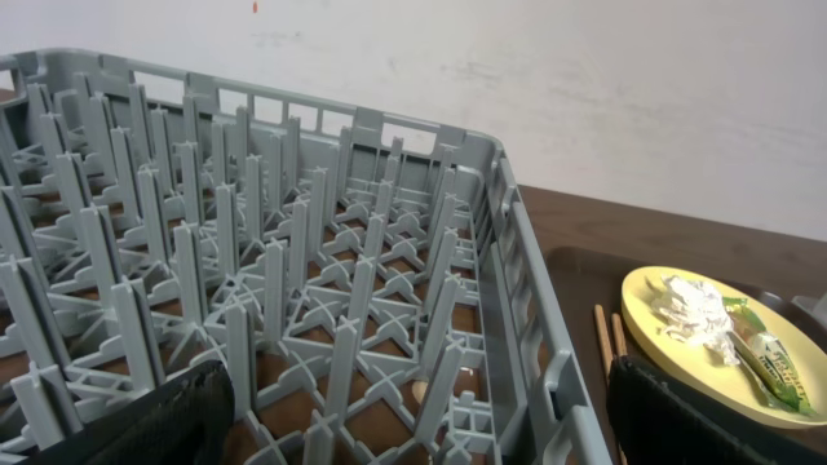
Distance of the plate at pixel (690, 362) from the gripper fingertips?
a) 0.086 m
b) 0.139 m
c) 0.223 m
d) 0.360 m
d)
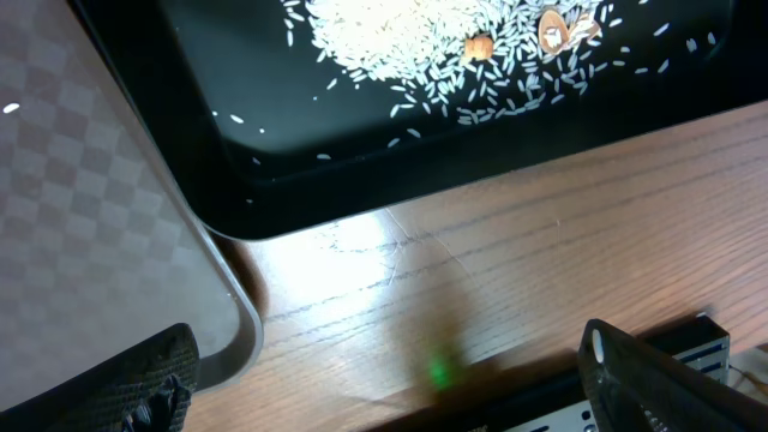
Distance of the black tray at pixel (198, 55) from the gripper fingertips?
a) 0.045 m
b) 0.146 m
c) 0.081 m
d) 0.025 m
b)
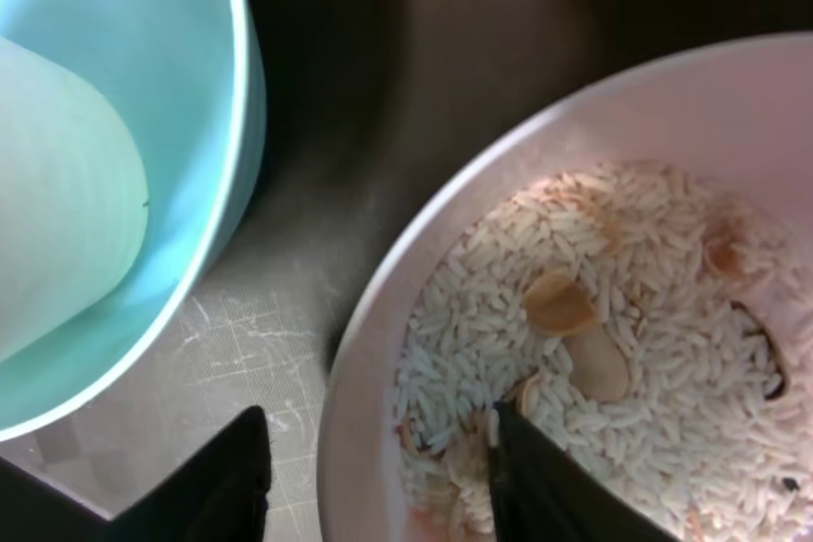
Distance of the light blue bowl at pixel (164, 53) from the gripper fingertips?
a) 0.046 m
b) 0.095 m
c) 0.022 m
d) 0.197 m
b)
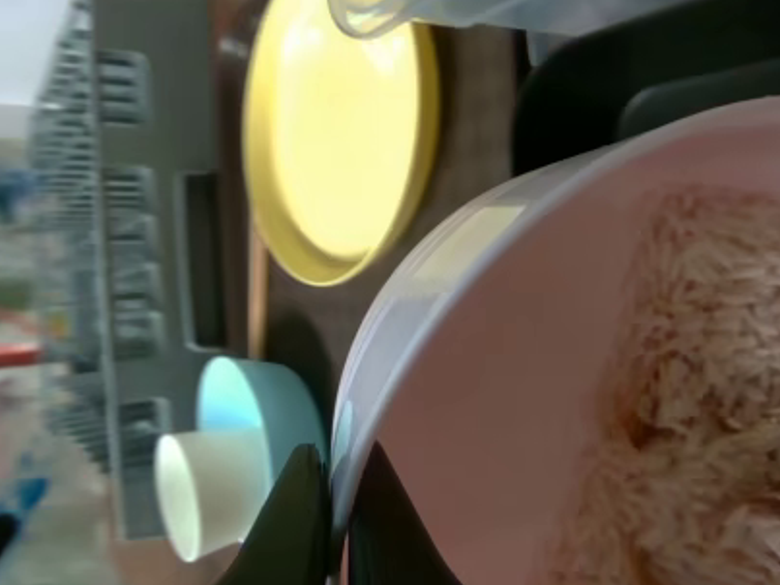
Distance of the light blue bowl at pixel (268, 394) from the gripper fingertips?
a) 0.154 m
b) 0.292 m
b)
